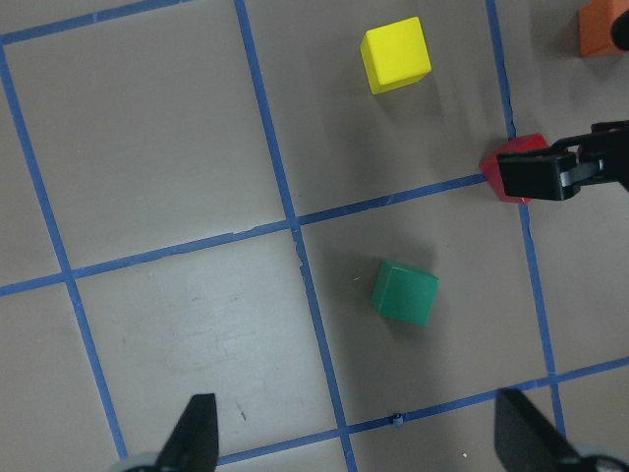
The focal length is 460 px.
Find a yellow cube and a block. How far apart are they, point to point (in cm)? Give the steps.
Yellow cube: pixel (394, 49), depth ≈ 41.0 cm
Block: pixel (405, 292), depth ≈ 43.8 cm
Difference in the image plane ≈ 22.2 cm
Depth difference = 43.8 - 41.0 = 2.8 cm
Straight-line distance = √(difference in the image plane² + depth difference²) = √(22.2² + 2.8²) = 22.4 cm
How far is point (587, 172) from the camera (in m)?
0.294
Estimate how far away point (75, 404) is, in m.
0.489
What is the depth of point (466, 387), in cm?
50.4
